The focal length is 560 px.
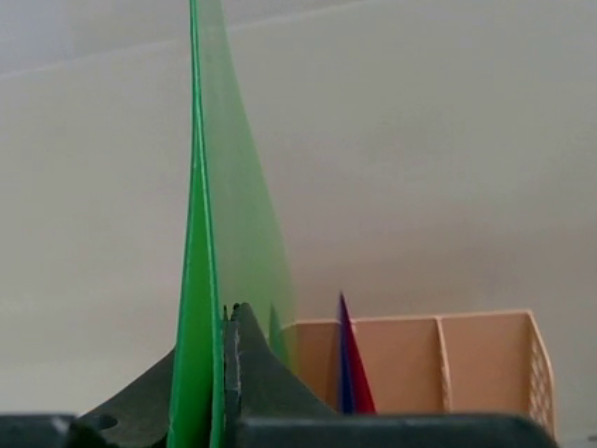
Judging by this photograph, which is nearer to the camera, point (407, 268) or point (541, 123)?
point (541, 123)

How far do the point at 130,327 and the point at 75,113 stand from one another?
0.257 meters

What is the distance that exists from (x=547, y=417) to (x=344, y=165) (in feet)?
0.956

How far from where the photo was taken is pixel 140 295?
0.626 meters

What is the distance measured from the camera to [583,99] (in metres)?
0.554

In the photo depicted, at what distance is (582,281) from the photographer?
0.634m

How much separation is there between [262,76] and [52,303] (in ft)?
1.170

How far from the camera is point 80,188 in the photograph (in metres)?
0.571

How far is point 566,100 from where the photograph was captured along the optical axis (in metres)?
0.553

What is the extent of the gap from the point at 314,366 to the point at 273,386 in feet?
1.592

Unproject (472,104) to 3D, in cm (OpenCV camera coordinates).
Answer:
(16.5, -11.3, 55.1)

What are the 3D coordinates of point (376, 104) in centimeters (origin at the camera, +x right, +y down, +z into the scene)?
(7.4, -11.4, 54.8)

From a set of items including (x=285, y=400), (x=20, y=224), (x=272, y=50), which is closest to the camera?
(x=285, y=400)

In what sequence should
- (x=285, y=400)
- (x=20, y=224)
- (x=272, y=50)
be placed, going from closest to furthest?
1. (x=285, y=400)
2. (x=272, y=50)
3. (x=20, y=224)

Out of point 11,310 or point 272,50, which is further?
point 11,310

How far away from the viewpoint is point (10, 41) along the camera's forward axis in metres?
0.516

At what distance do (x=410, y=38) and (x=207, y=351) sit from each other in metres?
0.479

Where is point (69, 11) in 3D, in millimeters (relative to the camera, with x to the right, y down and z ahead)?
(-215, -199, 510)

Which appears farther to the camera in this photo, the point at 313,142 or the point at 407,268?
the point at 407,268

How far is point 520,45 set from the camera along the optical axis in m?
0.533

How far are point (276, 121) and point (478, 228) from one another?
241mm

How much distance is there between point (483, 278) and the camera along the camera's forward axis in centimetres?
62.9

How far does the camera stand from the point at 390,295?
635 mm
